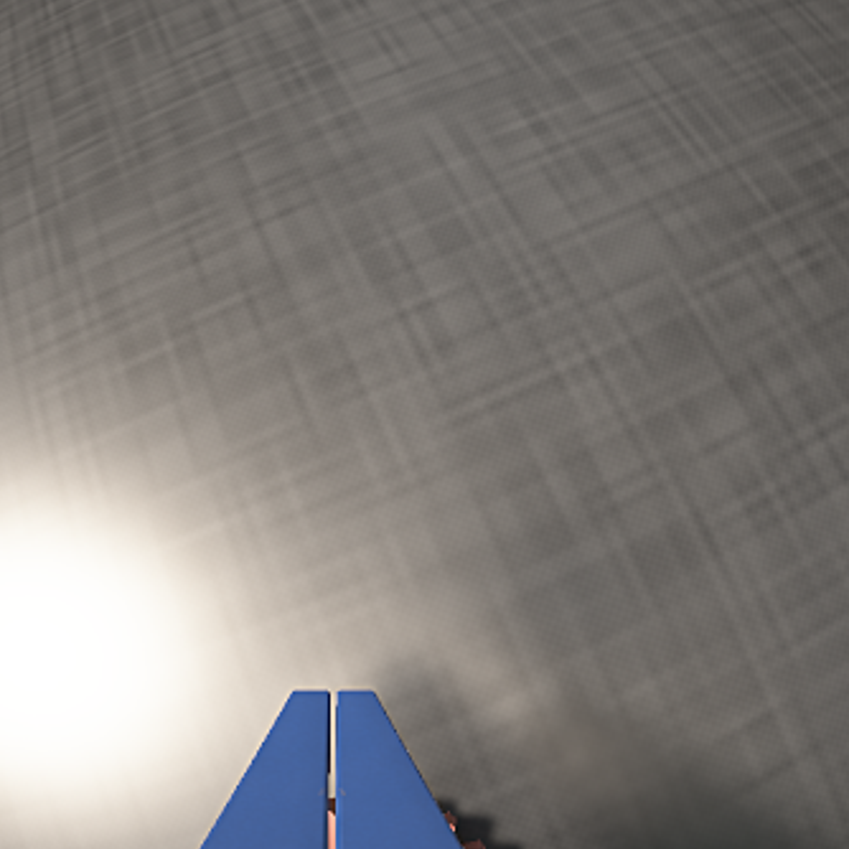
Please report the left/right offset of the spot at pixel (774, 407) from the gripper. Right by 103 mm
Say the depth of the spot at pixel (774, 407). 168 mm
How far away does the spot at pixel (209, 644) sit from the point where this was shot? 174 mm
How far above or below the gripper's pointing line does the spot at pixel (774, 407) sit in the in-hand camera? Up by 26 mm
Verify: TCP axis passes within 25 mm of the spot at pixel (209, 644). No
